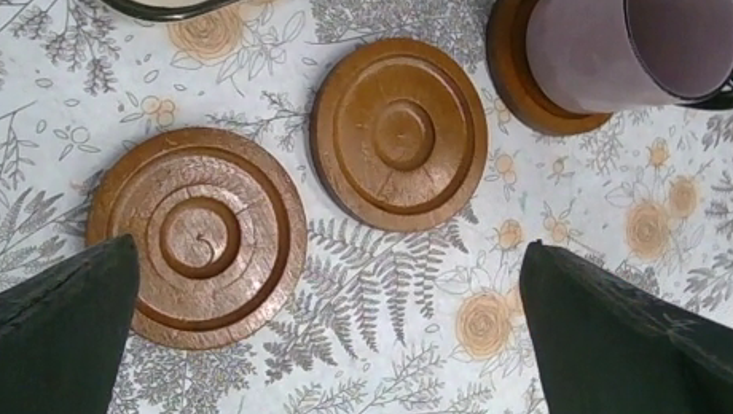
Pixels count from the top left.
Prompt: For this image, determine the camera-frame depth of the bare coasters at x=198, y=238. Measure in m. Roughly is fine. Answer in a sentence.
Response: The estimated depth of the bare coasters at x=198, y=238 from the camera is 0.34 m.

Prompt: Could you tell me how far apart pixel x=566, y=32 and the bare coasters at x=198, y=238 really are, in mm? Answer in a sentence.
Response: Taking depth into account, pixel x=566, y=32 and the bare coasters at x=198, y=238 are 231 mm apart.

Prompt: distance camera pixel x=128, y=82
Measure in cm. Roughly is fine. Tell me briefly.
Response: The distance from the camera to pixel x=128, y=82 is 33 cm.

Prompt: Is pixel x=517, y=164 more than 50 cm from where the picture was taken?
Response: no

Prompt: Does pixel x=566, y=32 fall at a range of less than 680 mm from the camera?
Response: yes

